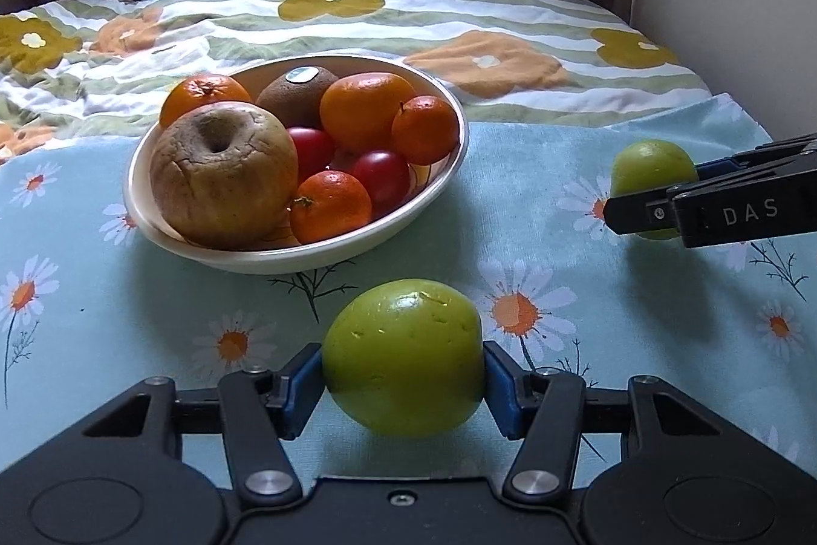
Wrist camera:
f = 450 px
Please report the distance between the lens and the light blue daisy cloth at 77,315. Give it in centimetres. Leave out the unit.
19.9
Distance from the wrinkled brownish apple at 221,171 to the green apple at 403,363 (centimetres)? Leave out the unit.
11.5
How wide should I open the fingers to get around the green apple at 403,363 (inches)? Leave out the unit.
1.9
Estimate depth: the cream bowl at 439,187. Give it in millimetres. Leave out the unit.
204
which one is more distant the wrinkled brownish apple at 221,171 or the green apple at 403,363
wrinkled brownish apple
